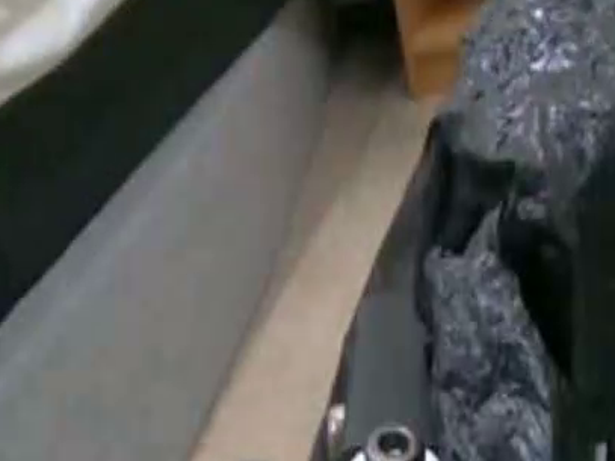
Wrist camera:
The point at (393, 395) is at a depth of 104 mm.
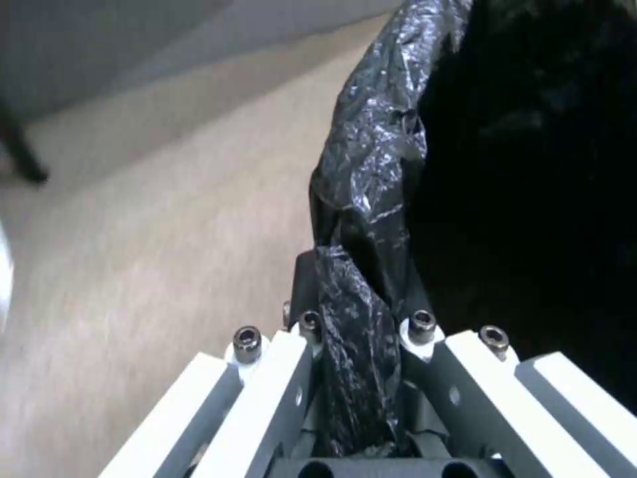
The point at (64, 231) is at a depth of 399 mm.
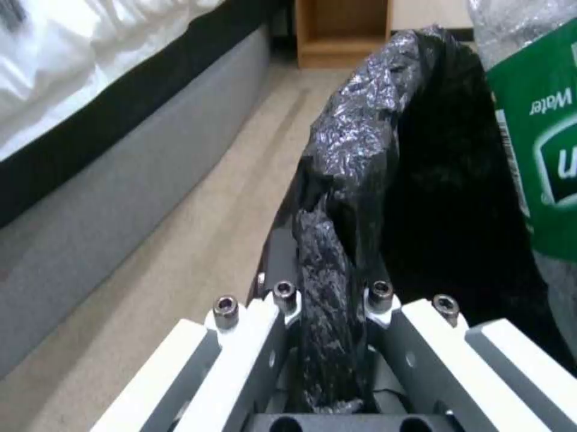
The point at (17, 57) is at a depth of 357 mm.
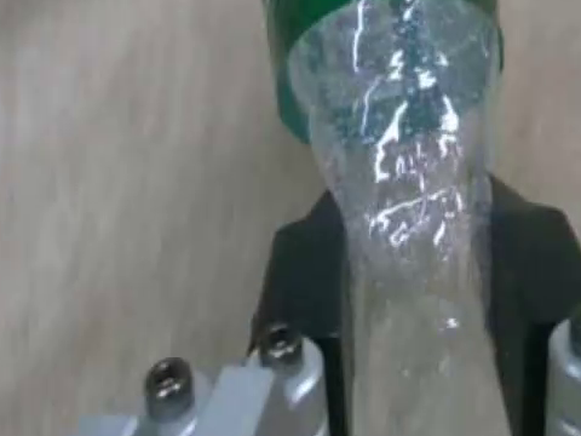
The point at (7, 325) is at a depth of 197 mm.
